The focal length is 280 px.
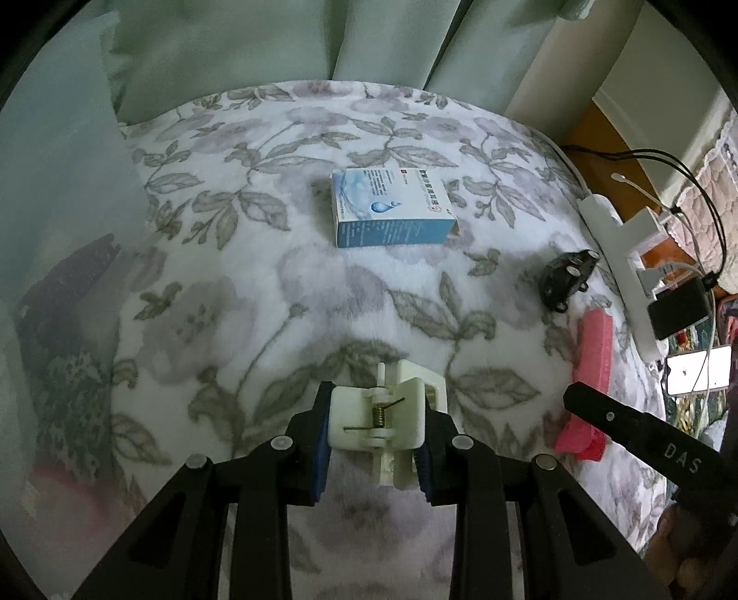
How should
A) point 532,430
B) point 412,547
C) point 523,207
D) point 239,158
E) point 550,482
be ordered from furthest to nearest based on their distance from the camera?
point 523,207 > point 239,158 > point 532,430 > point 412,547 > point 550,482

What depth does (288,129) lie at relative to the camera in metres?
0.211

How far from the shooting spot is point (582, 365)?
0.151 m

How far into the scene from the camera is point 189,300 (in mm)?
142

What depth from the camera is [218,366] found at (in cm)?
13.1

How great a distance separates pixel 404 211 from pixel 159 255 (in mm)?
161

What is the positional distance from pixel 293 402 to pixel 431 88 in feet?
1.190

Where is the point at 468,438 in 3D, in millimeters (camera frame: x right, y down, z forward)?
(31, 37, 78)

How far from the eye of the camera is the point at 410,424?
0.083 metres

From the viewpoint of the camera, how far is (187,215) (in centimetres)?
16.4

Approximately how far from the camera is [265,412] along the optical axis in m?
0.126

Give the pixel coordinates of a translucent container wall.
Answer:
[59, 277]

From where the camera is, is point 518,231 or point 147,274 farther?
point 518,231

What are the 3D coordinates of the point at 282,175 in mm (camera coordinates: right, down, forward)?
(-64, -106, 186)

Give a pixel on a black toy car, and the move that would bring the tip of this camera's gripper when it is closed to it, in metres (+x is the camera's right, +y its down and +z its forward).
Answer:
[567, 277], offset (0.130, -0.060, 0.019)

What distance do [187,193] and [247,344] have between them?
0.453ft

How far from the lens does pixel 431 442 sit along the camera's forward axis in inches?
3.12

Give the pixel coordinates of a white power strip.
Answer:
[618,259]

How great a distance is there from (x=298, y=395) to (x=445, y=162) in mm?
220

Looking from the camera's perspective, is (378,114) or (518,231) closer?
(518,231)

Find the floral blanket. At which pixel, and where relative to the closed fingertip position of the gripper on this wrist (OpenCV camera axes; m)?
[258, 296], offset (-0.060, -0.046, 0.018)

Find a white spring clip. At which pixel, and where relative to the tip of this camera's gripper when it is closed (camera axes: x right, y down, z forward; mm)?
[388,416], offset (7, -1, -39)

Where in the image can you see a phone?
(699, 369)
